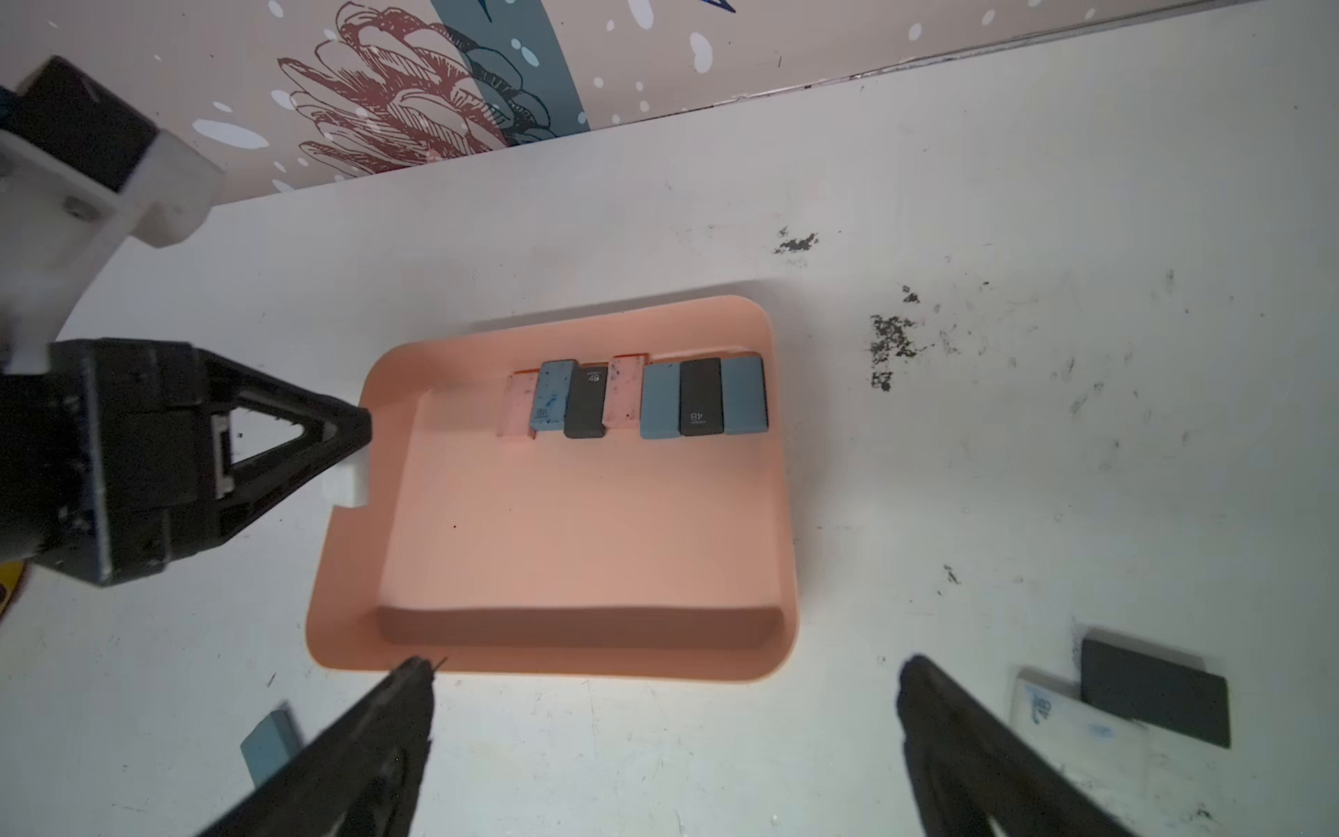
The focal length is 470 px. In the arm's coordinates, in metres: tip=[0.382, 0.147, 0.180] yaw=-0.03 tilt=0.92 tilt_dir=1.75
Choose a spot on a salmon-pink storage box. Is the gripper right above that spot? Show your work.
Salmon-pink storage box: at (551, 553)
Where the gripper would land: (746, 662)
Offset right in the image ≈ -0.117 m
Offset up in the image ≈ 0.054 m
Image right, in the arm's axes = (cos(yaw), sin(yaw)) = (cos(-0.03), sin(-0.03)) = (1.000, -0.030)
Image up, in the arm's axes = (-sin(yaw), cos(yaw)) = (0.030, 1.000)
Move = offset right · image right + offset up · image up = -0.117 · (1.000, -0.030) + 0.054 · (0.030, 1.000) = (-0.115, 0.058) m
Goal = tip + move = (0.382, 0.147) + (-0.115, 0.058) = (0.267, 0.205) m
Distance to move = √((-0.115)² + 0.058²) = 0.129 m
Lined up (within 0.02 m)? 0.129 ≥ 0.02, so no
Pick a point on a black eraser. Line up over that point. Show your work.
Black eraser: at (1151, 690)
Where the gripper would land: (746, 662)
Offset right in the image ≈ 0.163 m
Offset up in the image ≈ -0.007 m
Image right, in the arm's axes = (cos(yaw), sin(yaw)) = (cos(-0.03), sin(-0.03)) = (1.000, -0.030)
Image up, in the arm's axes = (-sin(yaw), cos(yaw)) = (0.030, 1.000)
Move = offset right · image right + offset up · image up = 0.163 · (1.000, -0.030) + (-0.007) · (0.030, 1.000) = (0.163, -0.012) m
Goal = tip + move = (0.382, 0.147) + (0.163, -0.012) = (0.545, 0.135) m
Distance to move = √(0.163² + (-0.012)²) = 0.163 m
Lined up before the move (within 0.02 m)? 0.163 ≥ 0.02, so no
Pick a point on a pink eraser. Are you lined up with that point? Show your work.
Pink eraser: at (625, 367)
Where the gripper would land: (746, 662)
Offset right in the image ≈ -0.070 m
Offset up in the image ≈ 0.160 m
Image right, in the arm's axes = (cos(yaw), sin(yaw)) = (cos(-0.03), sin(-0.03)) = (1.000, -0.030)
Image up, in the arm's axes = (-sin(yaw), cos(yaw)) = (0.030, 1.000)
Move = offset right · image right + offset up · image up = -0.070 · (1.000, -0.030) + 0.160 · (0.030, 1.000) = (-0.065, 0.162) m
Goal = tip + move = (0.382, 0.147) + (-0.065, 0.162) = (0.317, 0.309) m
Distance to move = √((-0.065)² + 0.162²) = 0.175 m
Lined up (within 0.02 m)? 0.175 ≥ 0.02, so no
